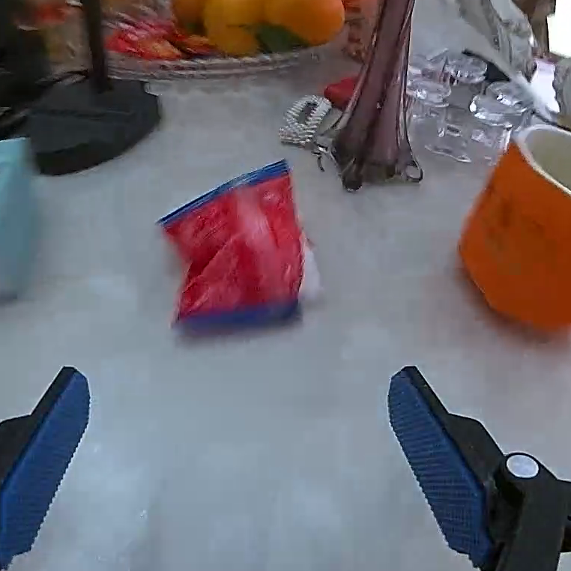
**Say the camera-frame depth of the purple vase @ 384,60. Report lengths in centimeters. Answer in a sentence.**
The range from the camera to the purple vase @ 384,60 is 26.1 cm.

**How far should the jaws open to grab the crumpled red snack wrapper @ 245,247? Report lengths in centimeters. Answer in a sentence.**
The physical width of the crumpled red snack wrapper @ 245,247 comes out to 6.1 cm.

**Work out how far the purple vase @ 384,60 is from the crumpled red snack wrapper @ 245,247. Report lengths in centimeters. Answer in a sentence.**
Measured in 3D, the distance from the purple vase @ 384,60 to the crumpled red snack wrapper @ 245,247 is 15.7 cm.

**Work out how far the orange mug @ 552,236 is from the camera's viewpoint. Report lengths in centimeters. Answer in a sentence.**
From the lens, the orange mug @ 552,236 is about 16.9 cm away.

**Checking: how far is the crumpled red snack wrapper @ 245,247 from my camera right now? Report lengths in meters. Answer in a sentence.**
Looking through the camera, the crumpled red snack wrapper @ 245,247 is about 0.206 m away.

